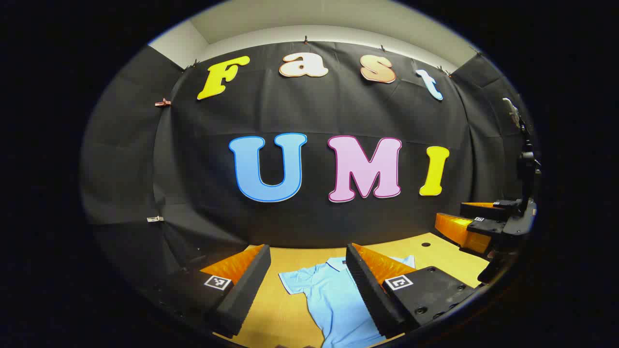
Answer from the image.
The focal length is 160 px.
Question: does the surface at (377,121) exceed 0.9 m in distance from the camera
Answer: No.

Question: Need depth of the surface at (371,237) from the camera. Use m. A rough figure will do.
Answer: ~0.70 m.

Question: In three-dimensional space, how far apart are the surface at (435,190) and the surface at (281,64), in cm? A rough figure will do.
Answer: ~112 cm.

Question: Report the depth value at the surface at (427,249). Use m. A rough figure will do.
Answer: ~0.55 m.

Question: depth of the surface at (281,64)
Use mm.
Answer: ~577 mm.

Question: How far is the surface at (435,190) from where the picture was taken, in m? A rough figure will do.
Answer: ~0.67 m.

